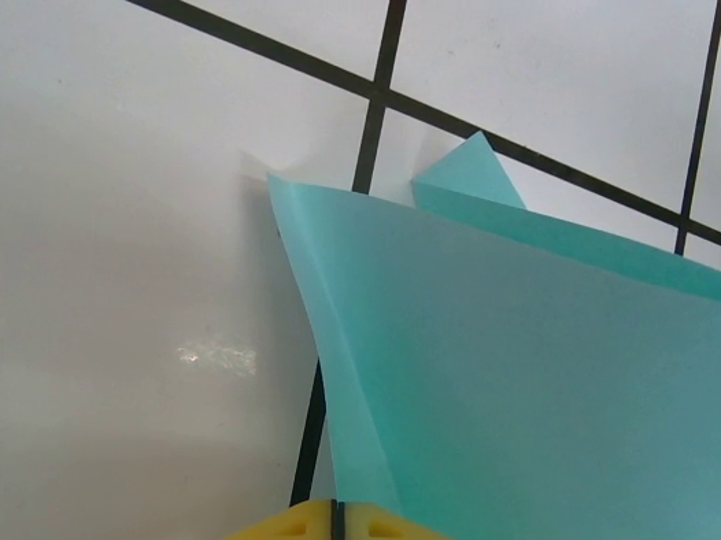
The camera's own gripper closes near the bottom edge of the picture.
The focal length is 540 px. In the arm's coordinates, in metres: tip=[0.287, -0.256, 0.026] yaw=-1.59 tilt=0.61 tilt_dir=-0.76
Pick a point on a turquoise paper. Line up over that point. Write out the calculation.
Turquoise paper: pixel (553, 413)
Spot straight below the gripper: (299, 498)
Gap right in the picture ~ 0.063 m
Gap up in the picture ~ 0.013 m
Picture right, in the arm's axes = (cos(yaw), sin(yaw)) = (cos(-1.59), sin(-1.59)) = (-0.019, -1.000)
Picture up, in the arm's axes = (-sin(yaw), cos(yaw)) = (1.000, -0.019)
Move = gap right * picture right + gap up * picture up = 0.063 * (-0.019, -1.000) + 0.013 * (1.000, -0.019) = (0.012, -0.063) m
Goal = tip + move = (0.287, -0.256) + (0.012, -0.063) = (0.299, -0.319) m
Length of the move = sqrt(0.012**2 + (-0.063)**2) = 0.064 m
Lined up before the move (within 0.02 m)? 0.064 >= 0.02, so no
